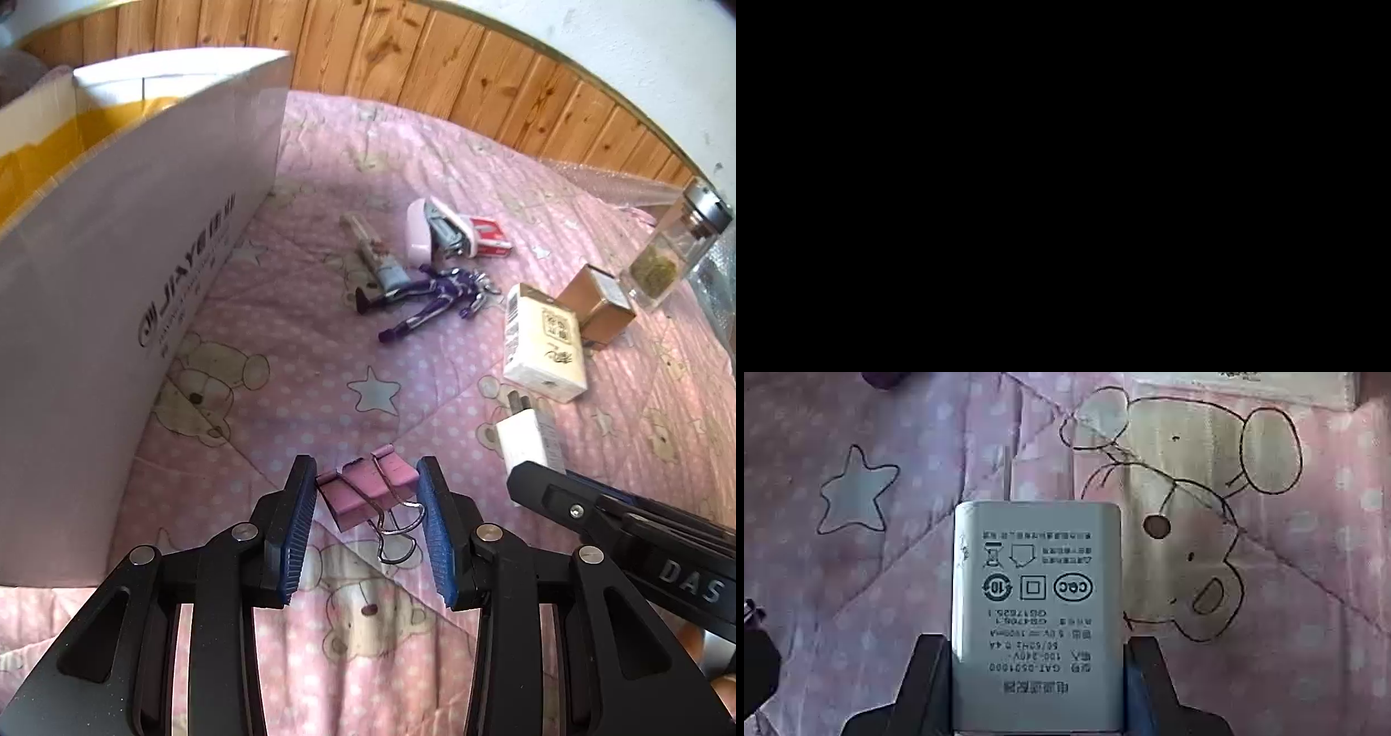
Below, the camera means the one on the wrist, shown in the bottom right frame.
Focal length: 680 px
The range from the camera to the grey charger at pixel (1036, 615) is 11.4 centimeters.
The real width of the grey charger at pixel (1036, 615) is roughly 2.9 centimeters.
